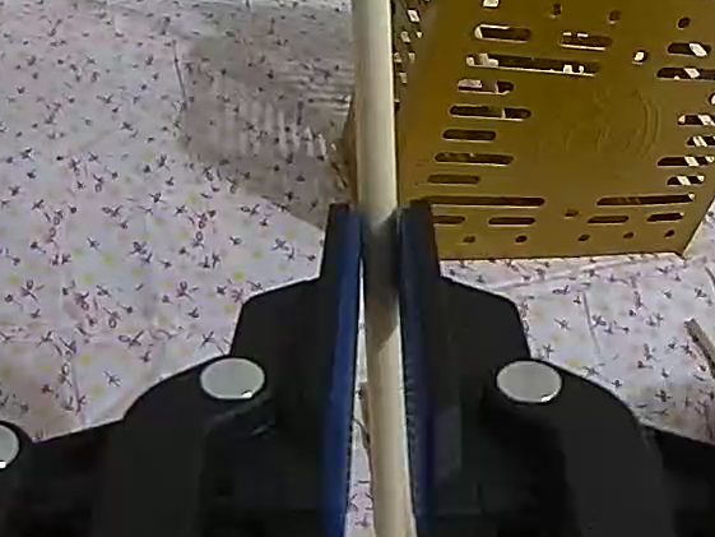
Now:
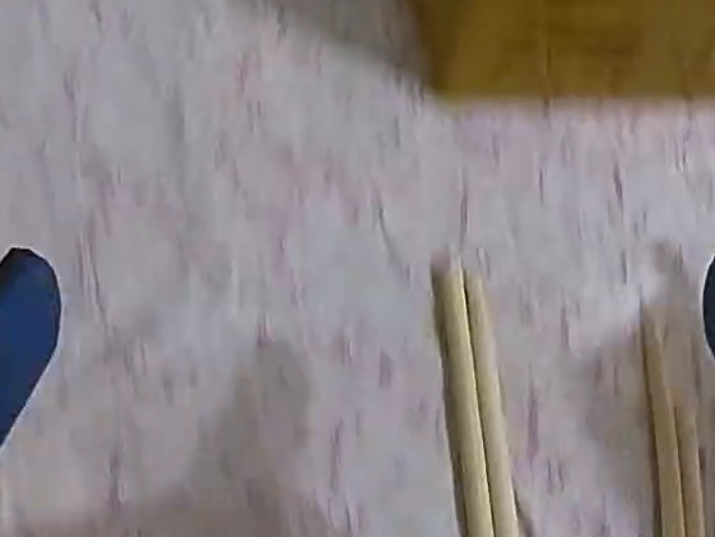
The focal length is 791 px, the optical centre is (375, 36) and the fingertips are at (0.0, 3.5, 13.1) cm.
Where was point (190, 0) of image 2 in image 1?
[155, 161]
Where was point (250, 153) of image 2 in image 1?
[206, 293]
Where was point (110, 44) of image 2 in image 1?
[85, 193]
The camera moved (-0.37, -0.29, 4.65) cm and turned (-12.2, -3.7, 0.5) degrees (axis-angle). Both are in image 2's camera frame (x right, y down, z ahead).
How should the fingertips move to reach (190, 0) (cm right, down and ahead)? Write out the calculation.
Match in image 1: (155, 161)
Lens distortion: too large to triangulate
Depth by eye ≈ 27.3 cm
Right of the camera = (x − centre x) × depth ÷ focal length = (190 − 375) × 27.3 ÷ 791 = -6.4 cm
Down from the camera = (y − centre y) × depth ÷ focal length = (0 − 36) × 27.3 ÷ 791 = -1.2 cm
From the fingertips = (right, down, depth) − fingertips = (-6.4, -1.2, 27.3) − (0.0, 3.5, 13.1) = (-6.4, -4.7, 14.2) cm
If I closed now, would that point be between the fingertips? no
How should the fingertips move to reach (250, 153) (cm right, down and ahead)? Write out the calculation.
Match in image 1: (206, 293)
Lens distortion: too large to triangulate
Depth by eye ≈ 23.3 cm
Right of the camera = (x − centre x) × depth ÷ focal length = (250 − 375) × 23.3 ÷ 791 = -3.7 cm
Down from the camera = (y − centre y) × depth ÷ focal length = (153 − 36) × 23.3 ÷ 791 = 3.4 cm
From the fingertips = (right, down, depth) − fingertips = (-3.7, 3.4, 23.3) − (0.0, 3.5, 13.1) = (-3.7, -0.1, 10.2) cm
If I closed now, would that point be between the fingertips? no
